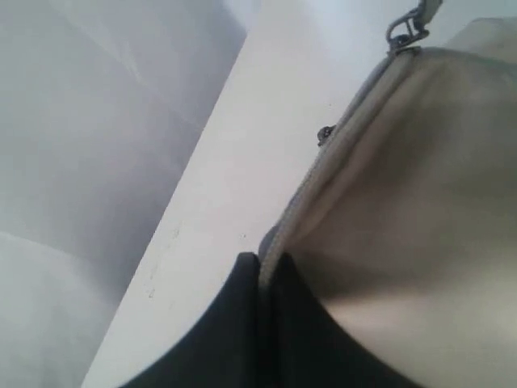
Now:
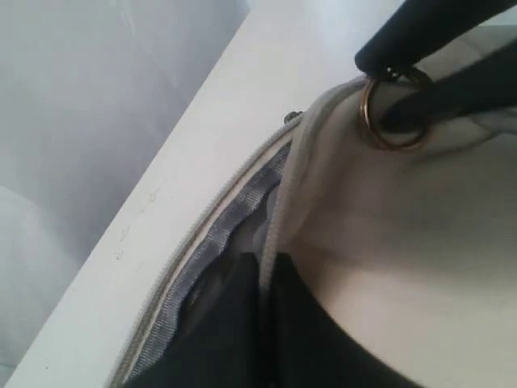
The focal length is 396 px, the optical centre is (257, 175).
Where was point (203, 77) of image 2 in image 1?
[211, 106]
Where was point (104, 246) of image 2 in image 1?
[137, 285]
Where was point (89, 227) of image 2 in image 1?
[121, 269]
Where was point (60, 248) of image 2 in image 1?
[96, 293]
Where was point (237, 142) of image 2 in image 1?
[249, 166]
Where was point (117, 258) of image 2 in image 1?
[150, 296]
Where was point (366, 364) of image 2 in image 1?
on the gripper
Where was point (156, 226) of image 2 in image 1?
[182, 260]
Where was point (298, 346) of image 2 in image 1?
on the gripper
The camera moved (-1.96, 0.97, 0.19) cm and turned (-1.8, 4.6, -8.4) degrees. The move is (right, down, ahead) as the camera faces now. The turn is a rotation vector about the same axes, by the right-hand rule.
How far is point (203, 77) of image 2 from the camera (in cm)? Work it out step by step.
Same point in image 1: (211, 106)
Lens distortion: small
Without the rotation = (211, 106) rotated by (1.8, -4.6, 8.4) degrees = (190, 84)
Shift in x = 190 − 203 = -13 px
Pixels from centre = 190 − 257 = -67 px
Depth = (focal length × move right − pixels from centre × move ahead) / shift = (396 × (-1.96) − (-67) × 0.19) / (-13) = (-776.16 − (-12.73)) / (-13) = -763.43 / (-13) = 58.7 cm
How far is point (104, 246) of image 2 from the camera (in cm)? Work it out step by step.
Same point in image 1: (137, 285)
Lens distortion: small
Without the rotation = (137, 285) rotated by (1.8, -4.6, 8.4) degrees = (88, 253)
Shift in x = 88 − 104 = -16 px
Pixels from centre = 88 − 257 = -169 px
Depth = (focal length × move right − pixels from centre × move ahead) / shift = (396 × (-1.96) − (-169) × 0.19) / (-16) = (-776.16 − (-32.11)) / (-16) = -744.05 / (-16) = 46.5 cm
